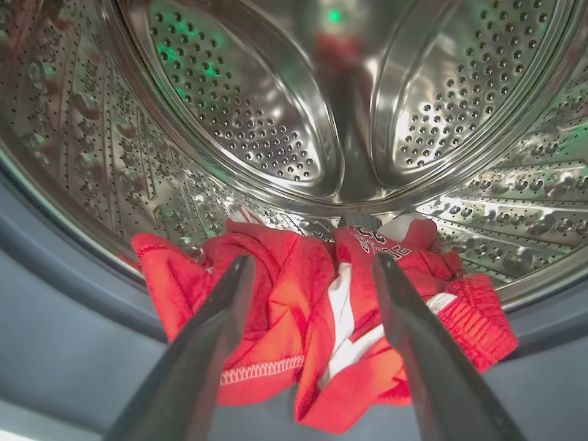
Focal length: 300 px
Tell me the distance between the point at (4, 282) and the point at (116, 293). [millimeters] No need to be exact.
Roughly 49 millimetres.
Does the point at (116, 293) appear closer to the camera than the point at (512, 315) in this picture? Answer yes or no.
No
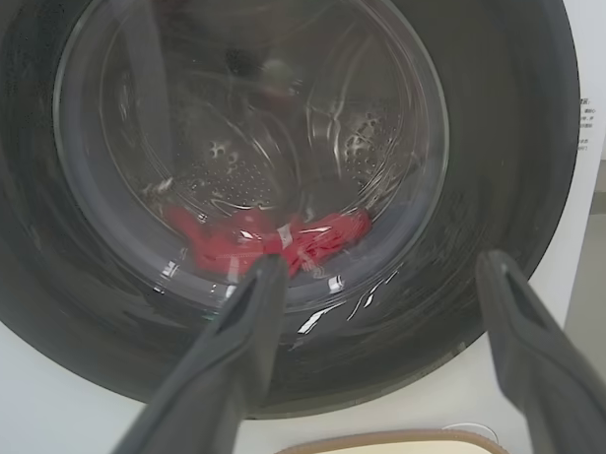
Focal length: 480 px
Tell me the distance between the point at (33, 372) and the clothes at (264, 236). [millimeters] No need to be exact.
Roughly 247 millimetres.
Does the point at (493, 50) appear closer to the camera than the point at (331, 449) in this picture? Answer yes or no.
Yes
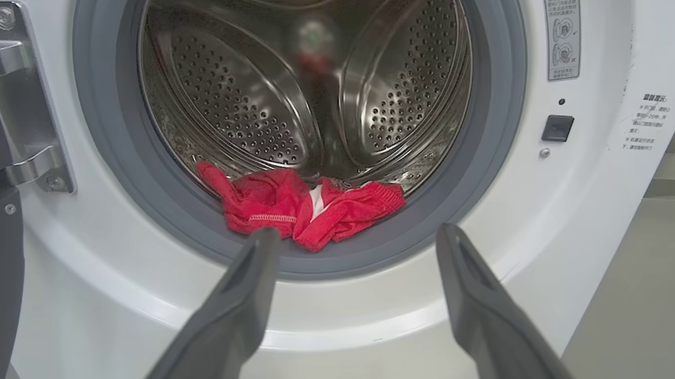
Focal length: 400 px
Tell me the distance between the point at (556, 3) and the steel drum at (300, 53). [millimeters] No need to be exact.
Roughly 428 millimetres.
Does the steel drum at (300, 53) appear closer to the camera than the clothes at (303, 207) in this picture? Answer yes or no.
No
